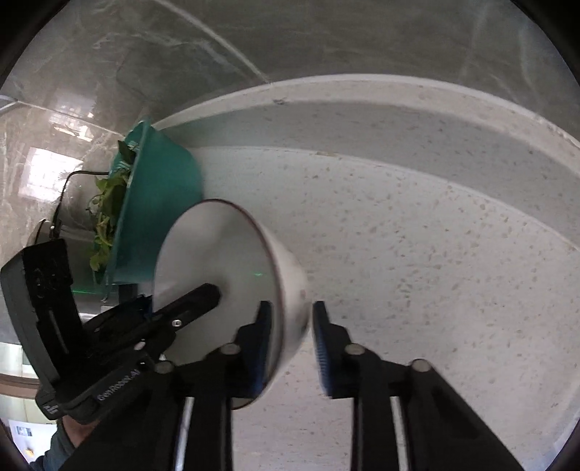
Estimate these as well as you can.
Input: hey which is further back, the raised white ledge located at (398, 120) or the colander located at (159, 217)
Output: The colander.
